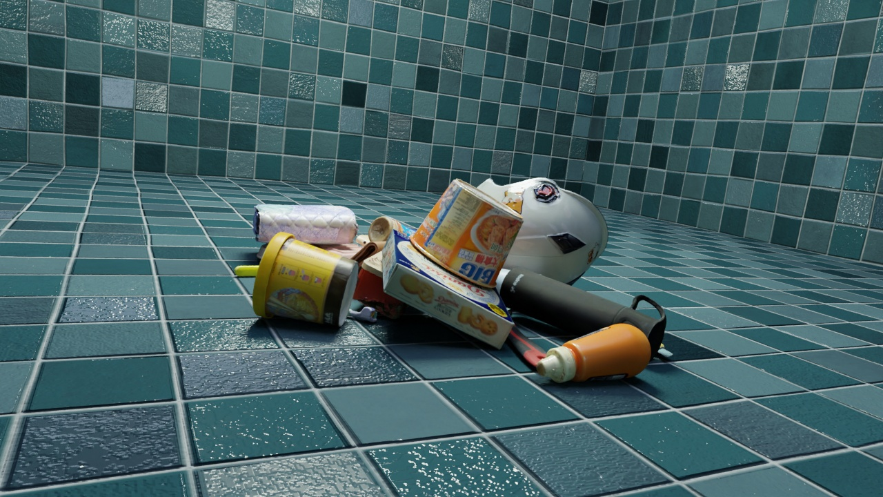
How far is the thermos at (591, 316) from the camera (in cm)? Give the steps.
Edge pixels: (497, 287), (665, 329)
Actual size across the view ≈ 25.6 cm
Size in pixels = √((665 - 497)² + (329 - 287)²) = 173 px
Focal length ≈ 630 px
Depth = focal length × actual size / size in pixels = 630 × 25.6 / 173 = 93.2 cm
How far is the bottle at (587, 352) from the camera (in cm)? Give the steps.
Edge pixels: (535, 366), (651, 351)
Actual size across the view ≈ 14.1 cm
Size in pixels = √((651 - 535)² + (366 - 351)²) = 117 px
Depth = focal length × actual size / size in pixels = 630 × 14.1 / 117 = 75.9 cm
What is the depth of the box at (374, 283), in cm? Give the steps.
Edge pixels: (367, 257), (395, 318)
Actual size across the view ≈ 10.5 cm
Size in pixels = √((395 - 367)² + (318 - 257)²) = 67 px
Depth = focal length × actual size / size in pixels = 630 × 10.5 / 67 = 98.7 cm
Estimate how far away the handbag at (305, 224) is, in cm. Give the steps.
Edge pixels: (253, 224), (357, 225)
Actual size across the view ≈ 20.8 cm
Size in pixels = √((357 - 253)² + (225 - 224)²) = 104 px
Depth = focal length × actual size / size in pixels = 630 × 20.8 / 104 = 126.0 cm
